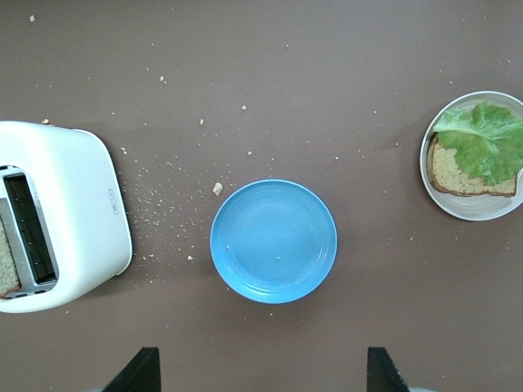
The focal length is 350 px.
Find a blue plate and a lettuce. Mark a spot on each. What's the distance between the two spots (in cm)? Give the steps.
Blue plate: pixel (272, 240), depth ≈ 56.7 cm
Lettuce: pixel (493, 141), depth ≈ 52.2 cm
Gap in the image plane ≈ 36.4 cm
Depth gap = 56.7 - 52.2 = 4.5 cm
Total distance = √(gap in the image plane² + depth gap²) = √(36.4² + 4.5²) = 36.7 cm
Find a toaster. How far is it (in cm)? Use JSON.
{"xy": [57, 192], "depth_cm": 39.7}
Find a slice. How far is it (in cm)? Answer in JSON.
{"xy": [448, 179], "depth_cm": 54.5}
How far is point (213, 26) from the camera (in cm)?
52.3
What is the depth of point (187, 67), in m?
0.530
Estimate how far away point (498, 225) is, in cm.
58.0
